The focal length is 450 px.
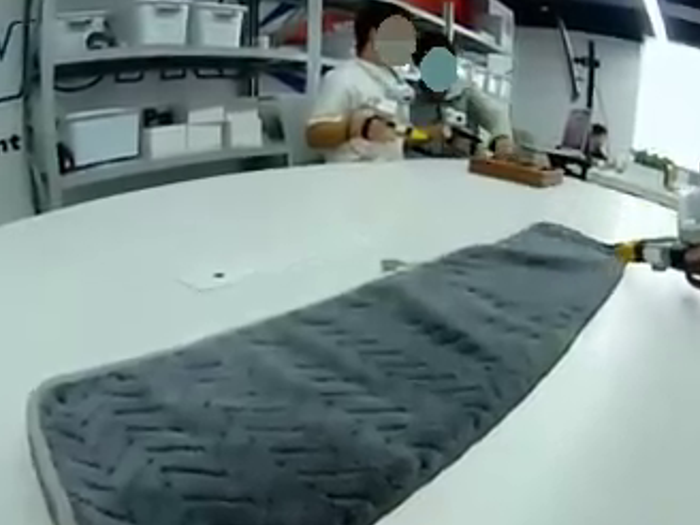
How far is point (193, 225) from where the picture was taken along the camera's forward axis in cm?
62.2

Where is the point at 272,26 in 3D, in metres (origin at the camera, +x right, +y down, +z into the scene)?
(-0.510, -1.734, 2.927)

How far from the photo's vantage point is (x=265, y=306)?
367 mm

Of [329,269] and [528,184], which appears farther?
[528,184]

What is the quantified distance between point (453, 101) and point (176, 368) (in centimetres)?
198.9

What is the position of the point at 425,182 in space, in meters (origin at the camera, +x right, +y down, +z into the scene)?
(0.186, -0.201, 1.100)

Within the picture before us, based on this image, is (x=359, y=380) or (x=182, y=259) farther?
(x=182, y=259)

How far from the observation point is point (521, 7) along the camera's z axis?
4.80m

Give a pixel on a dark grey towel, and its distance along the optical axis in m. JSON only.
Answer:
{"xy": [308, 412], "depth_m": 0.214}

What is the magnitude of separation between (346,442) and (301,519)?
0.05 metres

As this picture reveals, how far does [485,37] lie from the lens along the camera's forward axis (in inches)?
158.92

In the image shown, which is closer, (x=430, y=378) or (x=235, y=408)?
(x=235, y=408)

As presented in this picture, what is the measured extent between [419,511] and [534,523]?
2.16 inches

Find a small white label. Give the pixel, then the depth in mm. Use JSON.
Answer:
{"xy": [210, 276], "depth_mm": 424}

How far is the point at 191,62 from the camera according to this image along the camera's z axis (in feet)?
8.36

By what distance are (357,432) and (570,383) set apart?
0.17 metres

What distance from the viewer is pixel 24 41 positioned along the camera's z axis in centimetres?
174.5

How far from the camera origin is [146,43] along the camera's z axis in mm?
1731

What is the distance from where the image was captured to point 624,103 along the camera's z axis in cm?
472.5
